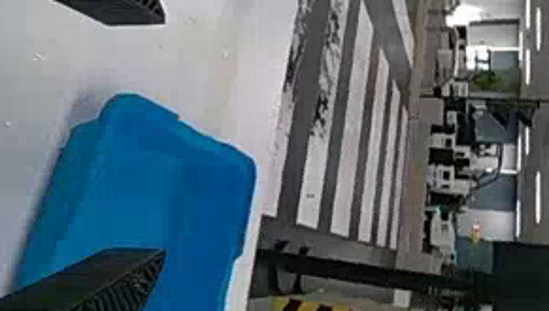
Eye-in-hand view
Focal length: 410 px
### The spot at <216, 91> is it farther from camera than the spot at <544, 36>?
no

### How far apart, point to point, are the spot at <210, 147> and the spot at <225, 176> (centimetres)?
7.8 cm

### Work out how far the spot at <210, 147> is from the camera's viewpoint. I need it in centimetres.
44.7 cm

### How far apart, point to point, are the spot at <216, 91> and the spot at <366, 204> (centimetres)?
411.8 cm

